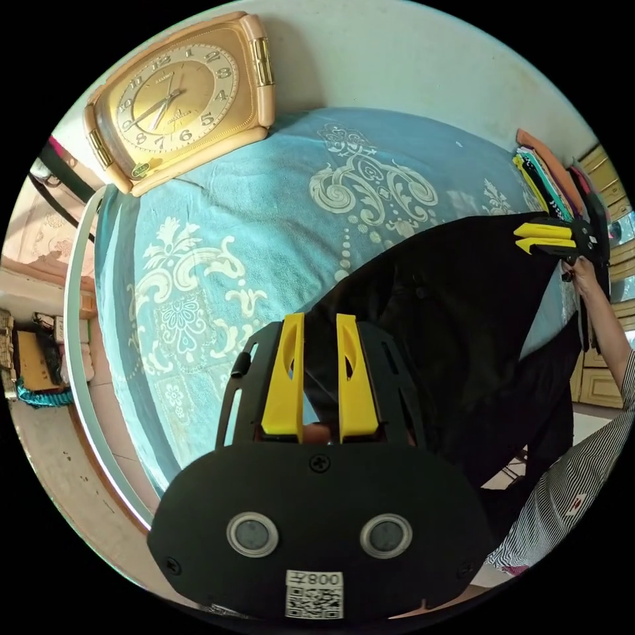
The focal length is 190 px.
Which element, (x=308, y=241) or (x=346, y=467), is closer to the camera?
(x=346, y=467)

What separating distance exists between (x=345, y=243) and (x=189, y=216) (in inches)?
11.80

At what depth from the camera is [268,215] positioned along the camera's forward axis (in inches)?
10.86

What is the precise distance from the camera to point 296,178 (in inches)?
11.12

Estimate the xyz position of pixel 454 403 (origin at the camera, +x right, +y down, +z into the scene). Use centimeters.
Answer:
(22.6, 13.5, 24.7)

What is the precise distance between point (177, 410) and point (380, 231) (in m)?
0.465

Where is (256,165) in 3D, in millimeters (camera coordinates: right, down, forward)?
(-127, -317, 281)

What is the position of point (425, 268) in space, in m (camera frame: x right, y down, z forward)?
(0.171, -0.088, 0.266)

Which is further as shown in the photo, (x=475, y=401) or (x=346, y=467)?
(x=475, y=401)

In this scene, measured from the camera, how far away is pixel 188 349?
0.256 meters

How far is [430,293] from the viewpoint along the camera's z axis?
26.2 centimetres

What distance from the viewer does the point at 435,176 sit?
29.8cm

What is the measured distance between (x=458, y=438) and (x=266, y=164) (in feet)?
2.051

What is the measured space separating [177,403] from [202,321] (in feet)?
0.500

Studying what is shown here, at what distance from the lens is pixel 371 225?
0.283 meters

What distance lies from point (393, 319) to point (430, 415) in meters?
0.164

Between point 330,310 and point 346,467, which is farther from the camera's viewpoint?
point 330,310

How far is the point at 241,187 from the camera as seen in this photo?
0.277 metres

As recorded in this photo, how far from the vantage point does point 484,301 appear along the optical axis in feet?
0.860

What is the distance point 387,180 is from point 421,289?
0.232 m

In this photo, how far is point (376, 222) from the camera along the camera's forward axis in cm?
28.4
